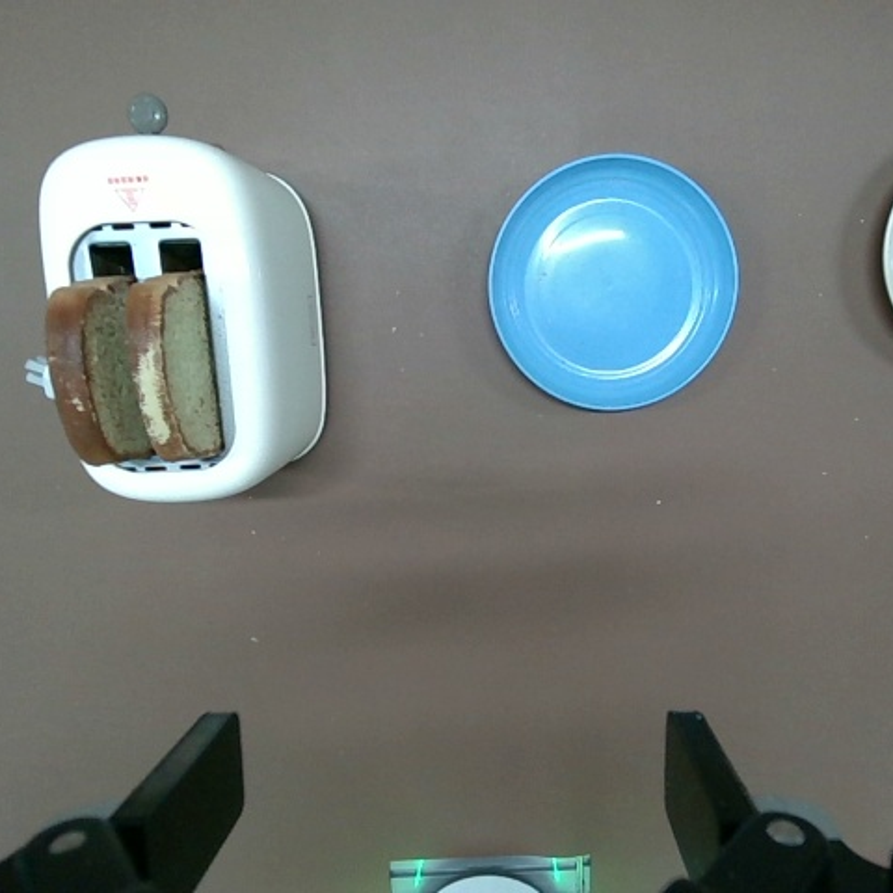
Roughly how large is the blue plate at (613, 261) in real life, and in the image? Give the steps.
Actual span ≈ 19.8 cm
Edge pixels: (613, 155), (613, 410)
Apparent span = 410 - 155 = 255 px
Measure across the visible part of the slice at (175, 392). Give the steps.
Actual span ≈ 9.9 cm
Edge pixels: (162, 276), (183, 457)
Apparent span = √((183 - 162)² + (457 - 276)²) = 182 px
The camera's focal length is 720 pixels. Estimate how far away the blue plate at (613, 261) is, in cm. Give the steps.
Depth = focal length × actual span / apparent span = 720 × 19.8 / 255 = 55.9 cm
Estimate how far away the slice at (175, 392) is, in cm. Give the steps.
Depth = focal length × actual span / apparent span = 720 × 9.9 / 182 = 39.2 cm
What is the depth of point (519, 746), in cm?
67.4
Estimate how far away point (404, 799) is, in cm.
68.4
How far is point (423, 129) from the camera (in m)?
0.56
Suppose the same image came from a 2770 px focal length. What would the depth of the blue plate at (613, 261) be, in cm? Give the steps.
Depth = focal length × actual span / apparent span = 2770 × 19.8 / 255 = 215.1 cm
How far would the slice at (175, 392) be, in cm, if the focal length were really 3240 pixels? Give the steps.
Depth = focal length × actual span / apparent span = 3240 × 9.9 / 182 = 176.2 cm
